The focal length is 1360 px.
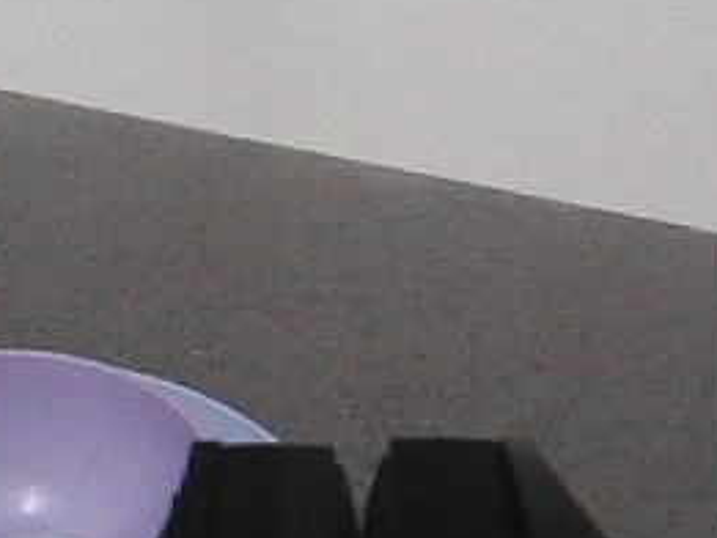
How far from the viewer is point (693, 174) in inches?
27.78

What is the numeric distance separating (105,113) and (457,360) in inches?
11.50

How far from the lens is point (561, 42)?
0.690m

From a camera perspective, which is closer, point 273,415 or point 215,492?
point 215,492

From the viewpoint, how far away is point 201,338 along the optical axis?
1.882 ft

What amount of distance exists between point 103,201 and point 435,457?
0.579 metres

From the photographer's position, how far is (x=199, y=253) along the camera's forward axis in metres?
0.637

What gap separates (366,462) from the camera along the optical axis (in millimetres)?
512

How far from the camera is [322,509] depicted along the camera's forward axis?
0.103m

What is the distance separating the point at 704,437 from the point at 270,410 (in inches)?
6.86

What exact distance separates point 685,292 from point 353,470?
0.227 m

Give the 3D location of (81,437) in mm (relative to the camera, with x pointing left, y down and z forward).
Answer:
(88, 54, 440)

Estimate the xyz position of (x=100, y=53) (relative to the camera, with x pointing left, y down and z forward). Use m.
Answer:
(0.145, -0.121, 0.757)

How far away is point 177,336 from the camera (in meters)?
0.574

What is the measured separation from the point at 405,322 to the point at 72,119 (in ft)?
0.847

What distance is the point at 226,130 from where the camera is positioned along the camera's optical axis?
0.758 metres

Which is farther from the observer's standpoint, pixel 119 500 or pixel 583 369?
pixel 583 369

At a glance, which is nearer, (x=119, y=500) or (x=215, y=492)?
(x=215, y=492)

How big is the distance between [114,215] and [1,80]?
0.169 metres

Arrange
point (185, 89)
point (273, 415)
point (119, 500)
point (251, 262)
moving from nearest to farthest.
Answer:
point (119, 500), point (273, 415), point (251, 262), point (185, 89)

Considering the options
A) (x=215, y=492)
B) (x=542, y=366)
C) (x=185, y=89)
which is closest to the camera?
(x=215, y=492)

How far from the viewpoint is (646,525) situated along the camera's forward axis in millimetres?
499

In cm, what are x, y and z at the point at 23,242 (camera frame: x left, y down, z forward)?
(15.4, -1.2, 62.8)
